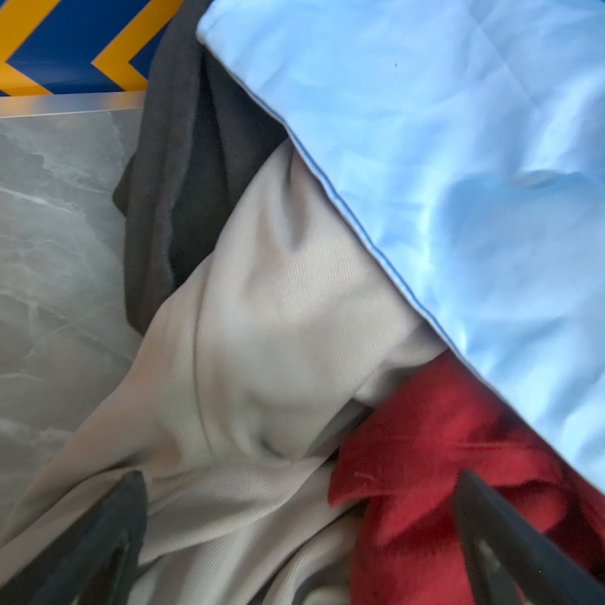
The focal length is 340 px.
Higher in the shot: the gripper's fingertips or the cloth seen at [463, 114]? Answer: the cloth seen at [463, 114]
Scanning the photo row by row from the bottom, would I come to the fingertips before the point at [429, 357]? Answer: yes
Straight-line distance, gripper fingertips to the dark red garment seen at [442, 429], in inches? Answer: ~2.4 inches
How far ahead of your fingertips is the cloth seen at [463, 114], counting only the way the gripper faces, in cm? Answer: ~10.9 centimetres
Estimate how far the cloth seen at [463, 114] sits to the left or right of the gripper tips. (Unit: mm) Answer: 75 millimetres right
